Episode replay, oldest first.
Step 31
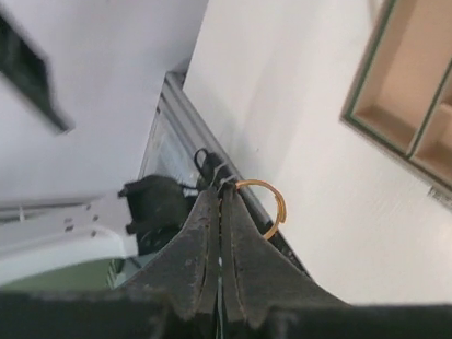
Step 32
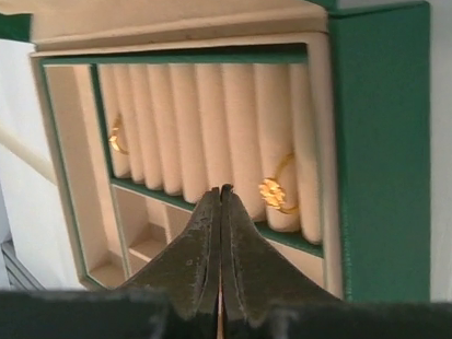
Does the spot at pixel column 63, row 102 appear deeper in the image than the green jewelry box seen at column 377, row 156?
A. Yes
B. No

A. Yes

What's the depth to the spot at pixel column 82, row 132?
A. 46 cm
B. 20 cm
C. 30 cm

C. 30 cm

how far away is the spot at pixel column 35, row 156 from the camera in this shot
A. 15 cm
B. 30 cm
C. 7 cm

B. 30 cm

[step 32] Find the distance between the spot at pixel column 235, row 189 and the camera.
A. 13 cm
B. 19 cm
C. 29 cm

B. 19 cm

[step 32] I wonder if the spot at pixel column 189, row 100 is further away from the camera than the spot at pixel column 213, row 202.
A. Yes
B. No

A. Yes

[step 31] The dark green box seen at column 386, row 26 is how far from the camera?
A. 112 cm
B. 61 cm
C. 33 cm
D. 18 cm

C. 33 cm

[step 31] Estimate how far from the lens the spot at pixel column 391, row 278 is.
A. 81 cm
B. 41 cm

B. 41 cm

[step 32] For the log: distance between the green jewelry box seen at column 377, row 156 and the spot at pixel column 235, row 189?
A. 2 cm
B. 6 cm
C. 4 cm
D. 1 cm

B. 6 cm

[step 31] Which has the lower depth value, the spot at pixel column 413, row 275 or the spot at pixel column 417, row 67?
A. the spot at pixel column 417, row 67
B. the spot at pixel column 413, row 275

A. the spot at pixel column 417, row 67

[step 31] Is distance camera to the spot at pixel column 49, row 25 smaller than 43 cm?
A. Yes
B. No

B. No

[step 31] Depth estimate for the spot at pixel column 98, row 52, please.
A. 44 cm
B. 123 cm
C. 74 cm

C. 74 cm

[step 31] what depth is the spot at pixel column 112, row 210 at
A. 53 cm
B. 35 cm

A. 53 cm

